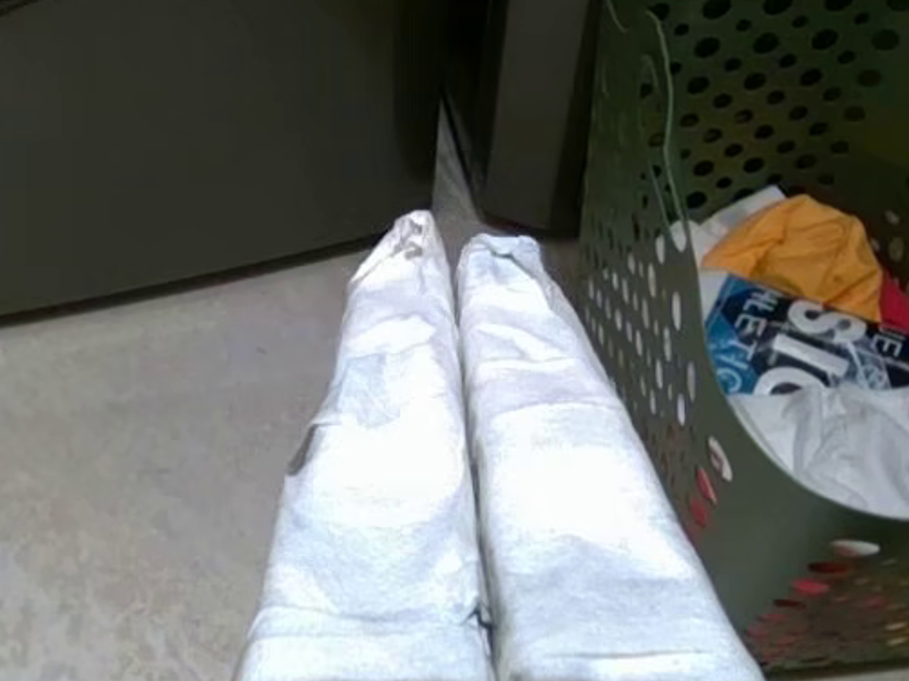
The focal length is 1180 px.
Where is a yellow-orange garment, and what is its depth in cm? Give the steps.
Pixel: (797, 250)
Endpoints: (738, 226), (881, 272)
Size in pixels = sqrt((881 - 738)^2 + (272 - 226)^2) = 150 px
Actual size ≈ 9.9 cm
Distance = focal length * actual size / size in pixels = 1180 * 9.9 / 150 = 77.9 cm
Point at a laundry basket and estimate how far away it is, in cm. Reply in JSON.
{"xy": [870, 51], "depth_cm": 77.5}
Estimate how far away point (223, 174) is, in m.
0.822
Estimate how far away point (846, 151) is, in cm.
83.7
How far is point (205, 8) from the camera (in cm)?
70.2
